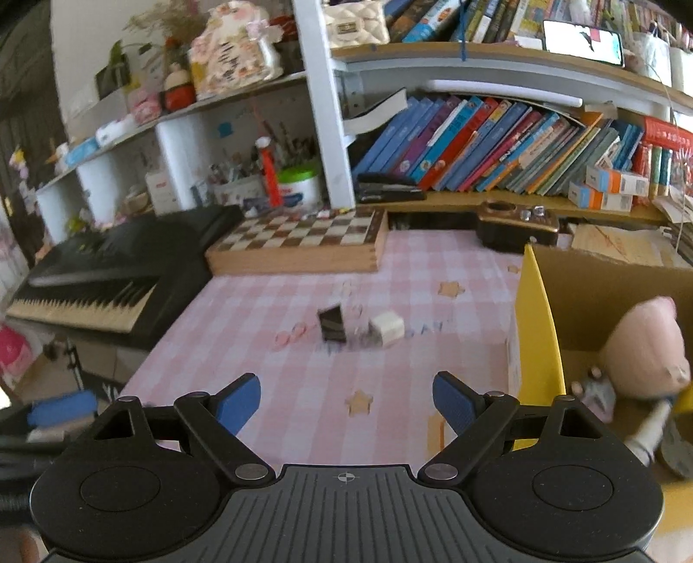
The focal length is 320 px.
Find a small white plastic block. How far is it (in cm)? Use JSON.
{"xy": [388, 325], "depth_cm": 32.8}
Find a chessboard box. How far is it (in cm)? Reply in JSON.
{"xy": [340, 259], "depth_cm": 45.5}
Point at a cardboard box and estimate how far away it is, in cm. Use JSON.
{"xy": [568, 303], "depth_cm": 25.3}
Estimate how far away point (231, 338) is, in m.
0.38
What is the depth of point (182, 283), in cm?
47.0
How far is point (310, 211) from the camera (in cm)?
56.7
